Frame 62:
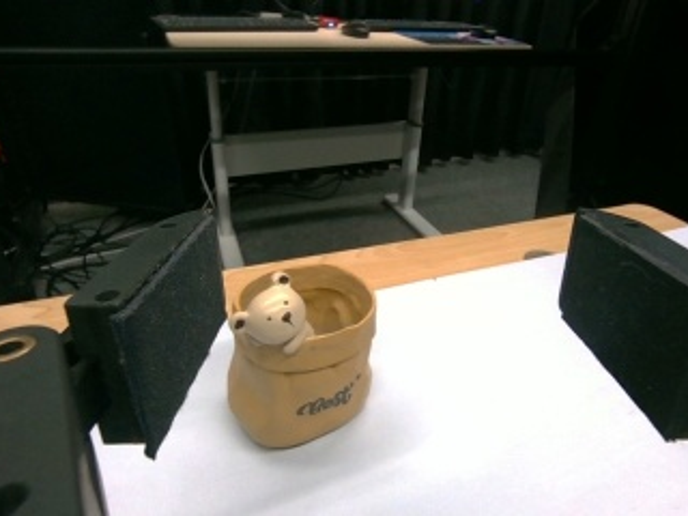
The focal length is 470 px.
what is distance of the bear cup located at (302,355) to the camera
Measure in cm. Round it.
23
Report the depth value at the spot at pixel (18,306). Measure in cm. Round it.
39
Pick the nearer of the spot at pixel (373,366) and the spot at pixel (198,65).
spot at pixel (373,366)
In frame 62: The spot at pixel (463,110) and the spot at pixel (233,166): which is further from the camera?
spot at pixel (463,110)
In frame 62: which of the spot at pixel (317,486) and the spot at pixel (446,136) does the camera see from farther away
spot at pixel (446,136)
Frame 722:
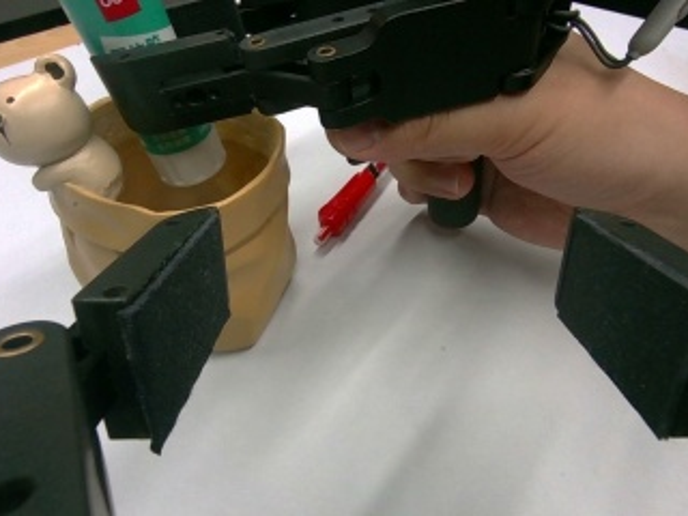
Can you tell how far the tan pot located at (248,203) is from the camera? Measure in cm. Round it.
14
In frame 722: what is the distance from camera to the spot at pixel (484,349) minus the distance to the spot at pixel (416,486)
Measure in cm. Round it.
4
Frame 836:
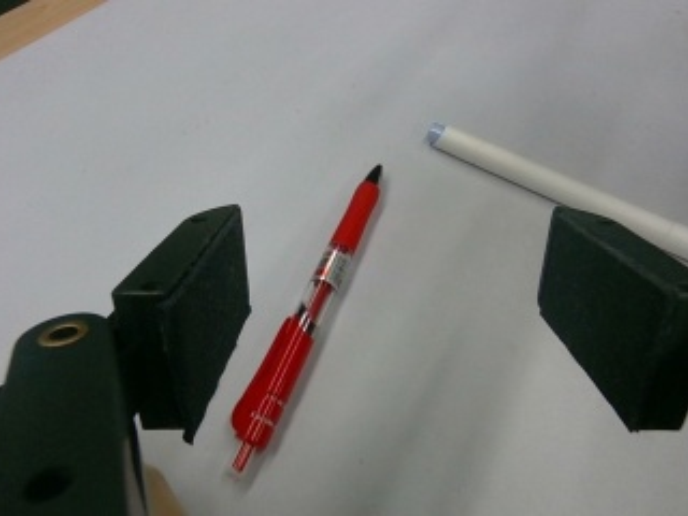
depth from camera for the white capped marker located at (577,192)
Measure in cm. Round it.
21
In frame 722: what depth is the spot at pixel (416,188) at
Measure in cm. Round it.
19
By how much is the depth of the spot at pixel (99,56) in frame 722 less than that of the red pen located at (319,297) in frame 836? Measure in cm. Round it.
5
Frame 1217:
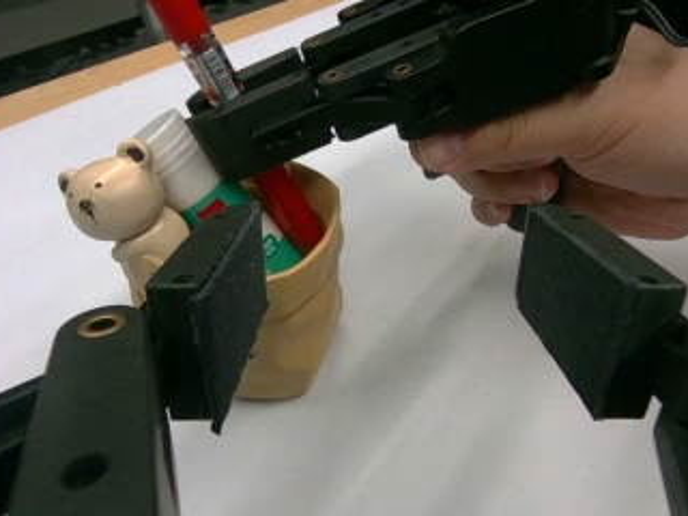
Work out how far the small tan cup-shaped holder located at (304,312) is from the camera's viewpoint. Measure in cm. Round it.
16
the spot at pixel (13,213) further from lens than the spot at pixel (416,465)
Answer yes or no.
yes
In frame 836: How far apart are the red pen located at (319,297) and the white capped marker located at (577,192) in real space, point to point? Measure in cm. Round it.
13
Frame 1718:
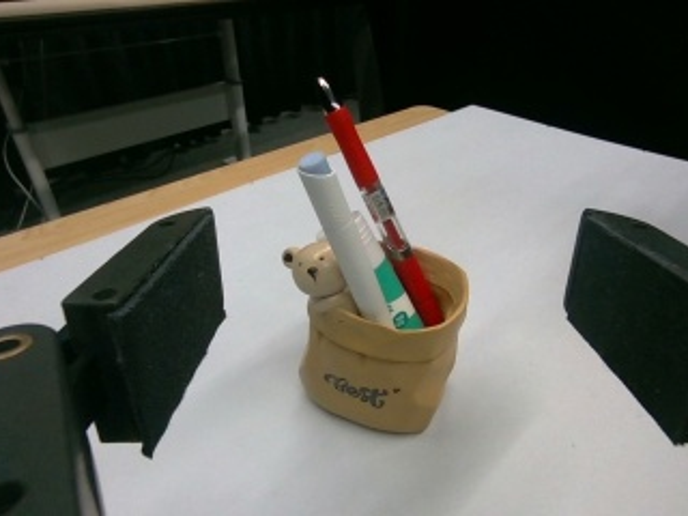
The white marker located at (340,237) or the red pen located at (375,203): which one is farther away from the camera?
red pen
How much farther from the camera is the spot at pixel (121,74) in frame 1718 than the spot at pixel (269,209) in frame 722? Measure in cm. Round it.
175
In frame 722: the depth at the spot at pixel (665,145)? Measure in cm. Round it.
15
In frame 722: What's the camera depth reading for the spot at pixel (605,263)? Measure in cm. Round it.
9
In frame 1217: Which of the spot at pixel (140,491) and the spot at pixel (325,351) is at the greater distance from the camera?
spot at pixel (325,351)
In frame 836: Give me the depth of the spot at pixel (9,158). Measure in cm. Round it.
25
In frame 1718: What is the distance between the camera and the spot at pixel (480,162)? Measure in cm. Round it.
54
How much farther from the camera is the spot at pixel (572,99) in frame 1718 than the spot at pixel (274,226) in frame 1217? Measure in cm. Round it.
87
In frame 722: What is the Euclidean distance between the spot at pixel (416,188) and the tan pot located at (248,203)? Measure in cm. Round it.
8
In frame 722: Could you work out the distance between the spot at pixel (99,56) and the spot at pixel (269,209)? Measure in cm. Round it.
6
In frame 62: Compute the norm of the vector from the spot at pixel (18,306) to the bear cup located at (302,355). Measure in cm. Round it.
30
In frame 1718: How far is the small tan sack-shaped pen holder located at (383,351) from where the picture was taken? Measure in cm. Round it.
21
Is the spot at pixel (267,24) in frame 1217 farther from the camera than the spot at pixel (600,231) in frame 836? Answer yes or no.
yes
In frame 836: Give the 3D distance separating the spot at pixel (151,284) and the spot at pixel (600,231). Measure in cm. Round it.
8
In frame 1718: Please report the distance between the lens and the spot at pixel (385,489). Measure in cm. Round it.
22
